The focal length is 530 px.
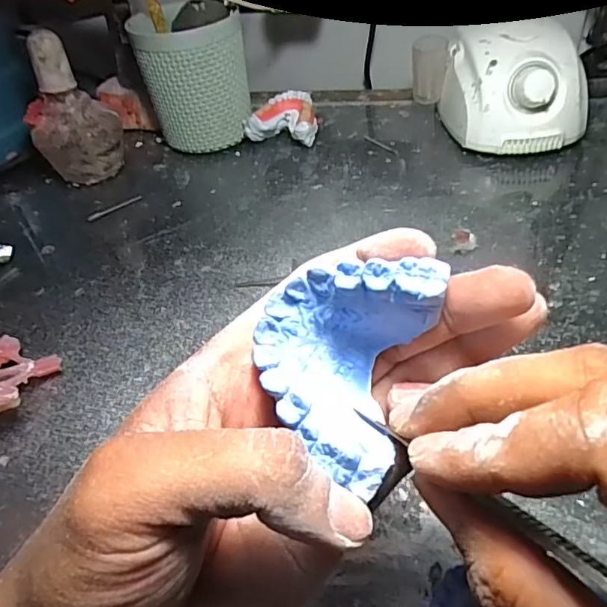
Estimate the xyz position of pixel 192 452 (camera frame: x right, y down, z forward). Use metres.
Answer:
(-0.024, 0.033, 0.118)

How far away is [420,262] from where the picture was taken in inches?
5.51

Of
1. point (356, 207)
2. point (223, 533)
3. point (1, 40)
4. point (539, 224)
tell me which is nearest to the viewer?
point (223, 533)

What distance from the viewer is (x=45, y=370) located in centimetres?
31.1

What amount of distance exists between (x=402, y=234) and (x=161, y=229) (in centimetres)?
30.4

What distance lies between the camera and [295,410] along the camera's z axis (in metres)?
0.146

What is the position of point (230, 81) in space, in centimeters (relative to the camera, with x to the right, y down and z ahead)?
(-6.3, -19.3, 46.0)

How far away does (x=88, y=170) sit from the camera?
46.8 cm

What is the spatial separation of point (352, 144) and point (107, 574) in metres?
0.432

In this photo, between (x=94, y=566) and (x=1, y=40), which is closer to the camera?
(x=94, y=566)

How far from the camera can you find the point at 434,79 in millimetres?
473

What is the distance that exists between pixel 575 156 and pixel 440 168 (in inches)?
4.42

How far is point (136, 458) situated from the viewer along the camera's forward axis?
117 millimetres

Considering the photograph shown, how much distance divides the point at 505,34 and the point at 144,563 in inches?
18.21

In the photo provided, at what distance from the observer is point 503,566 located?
0.116 m

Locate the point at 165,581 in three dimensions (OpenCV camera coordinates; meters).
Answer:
(-0.031, 0.063, 0.120)

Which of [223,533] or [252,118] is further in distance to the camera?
[252,118]

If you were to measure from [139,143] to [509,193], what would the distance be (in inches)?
13.88

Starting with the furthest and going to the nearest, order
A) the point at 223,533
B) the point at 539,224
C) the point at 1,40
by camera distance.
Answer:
the point at 1,40 > the point at 539,224 > the point at 223,533

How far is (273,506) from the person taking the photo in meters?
0.119

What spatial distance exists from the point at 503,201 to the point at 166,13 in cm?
33.6

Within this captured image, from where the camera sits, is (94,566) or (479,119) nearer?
(94,566)

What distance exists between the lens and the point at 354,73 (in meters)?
0.579
